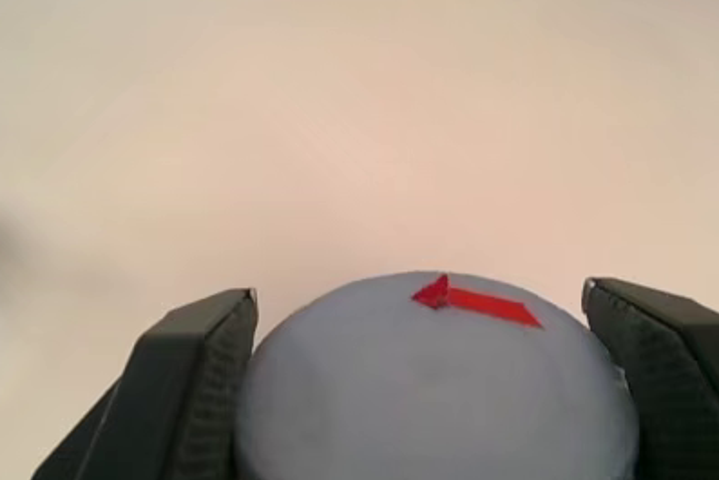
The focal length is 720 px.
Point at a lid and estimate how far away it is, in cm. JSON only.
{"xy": [431, 437], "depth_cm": 7.5}
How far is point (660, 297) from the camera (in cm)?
8.7
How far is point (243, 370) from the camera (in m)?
0.088
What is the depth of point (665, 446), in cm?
7.6
